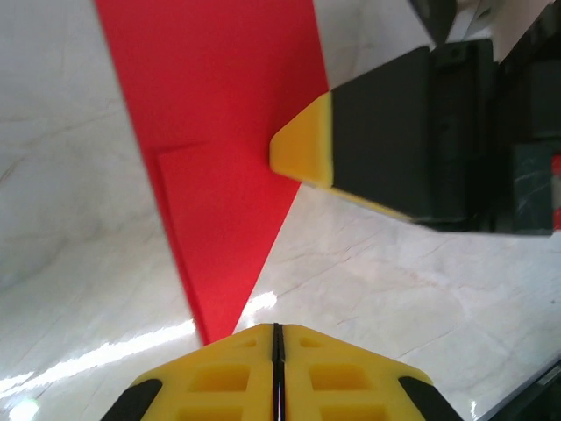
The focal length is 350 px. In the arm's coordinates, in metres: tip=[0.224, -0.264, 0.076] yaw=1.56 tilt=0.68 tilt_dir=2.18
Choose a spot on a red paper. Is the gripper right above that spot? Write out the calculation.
Red paper: at (216, 74)
Where the gripper would land: (197, 287)
Error right in the picture: about 0.010 m
Error up in the picture: about 0.087 m
Picture right, in the arm's axes = (cos(yaw), sin(yaw)) = (cos(1.56), sin(1.56)) = (0.011, 1.000)
Picture up, in the arm's axes = (-sin(yaw), cos(yaw)) = (-1.000, 0.011)
Move = error right * picture right + error up * picture up = 0.010 * (0.011, 1.000) + 0.087 * (-1.000, 0.011) = (-0.087, 0.011) m
Target = tip + move = (0.224, -0.264) + (-0.087, 0.011) = (0.137, -0.253) m
Length of the move = sqrt((-0.087)^2 + 0.011^2) = 0.088 m
Lined up (within 0.02 m)? 0.088 >= 0.02, so no
